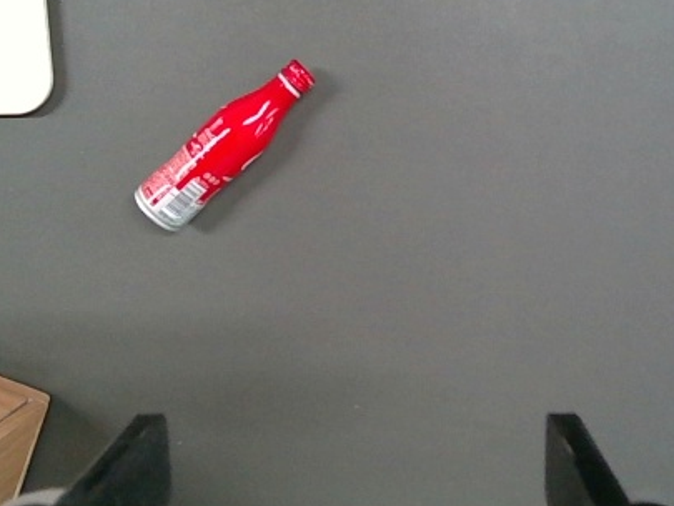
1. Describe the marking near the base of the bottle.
There is a barcode with dark lines on a pale background near the base of the bottle.
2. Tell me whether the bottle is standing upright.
No, the bottle is lying on its side.
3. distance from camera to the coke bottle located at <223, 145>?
55 centimetres.
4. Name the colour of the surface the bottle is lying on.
Grey
